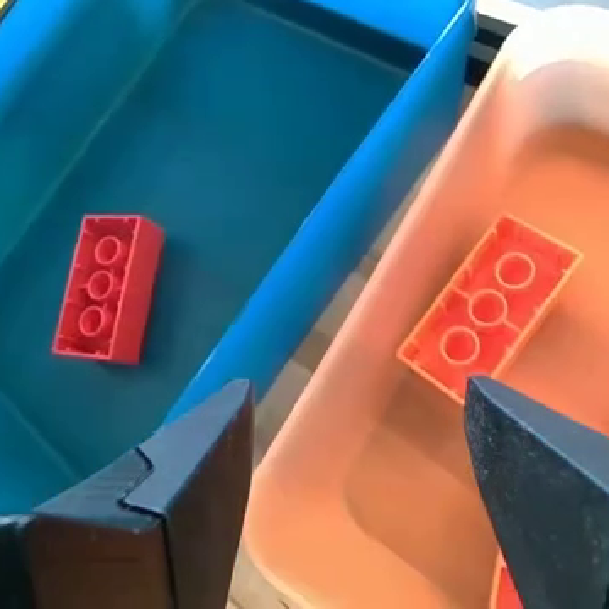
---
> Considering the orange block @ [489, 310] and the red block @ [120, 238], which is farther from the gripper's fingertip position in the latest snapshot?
red block
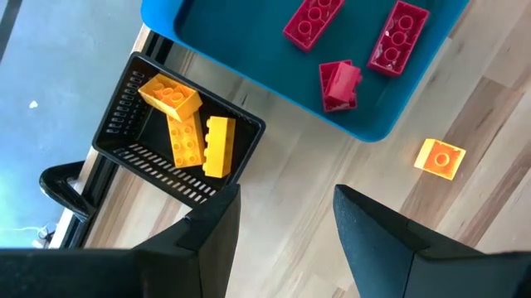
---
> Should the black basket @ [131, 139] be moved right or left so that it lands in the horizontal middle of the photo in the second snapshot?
right
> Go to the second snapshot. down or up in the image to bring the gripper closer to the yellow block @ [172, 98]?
up
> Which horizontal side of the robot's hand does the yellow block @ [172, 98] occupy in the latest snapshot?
left
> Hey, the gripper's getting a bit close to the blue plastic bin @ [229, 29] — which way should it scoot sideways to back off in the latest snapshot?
right
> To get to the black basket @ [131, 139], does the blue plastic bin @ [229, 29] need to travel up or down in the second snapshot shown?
down
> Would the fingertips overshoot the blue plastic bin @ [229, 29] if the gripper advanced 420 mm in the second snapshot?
yep
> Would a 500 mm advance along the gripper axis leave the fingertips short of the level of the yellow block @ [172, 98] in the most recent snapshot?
nope
